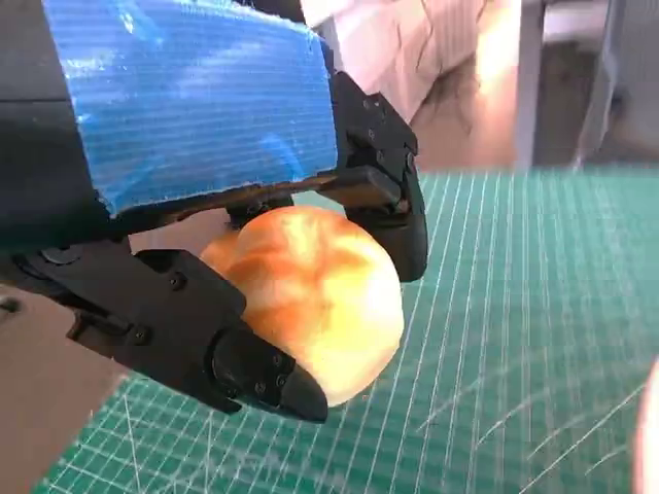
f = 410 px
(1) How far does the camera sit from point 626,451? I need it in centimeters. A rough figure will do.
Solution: 15 centimeters
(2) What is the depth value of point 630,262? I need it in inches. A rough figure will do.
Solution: 9 inches
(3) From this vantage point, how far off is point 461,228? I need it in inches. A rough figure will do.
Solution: 11 inches
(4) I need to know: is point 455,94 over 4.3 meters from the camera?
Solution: No
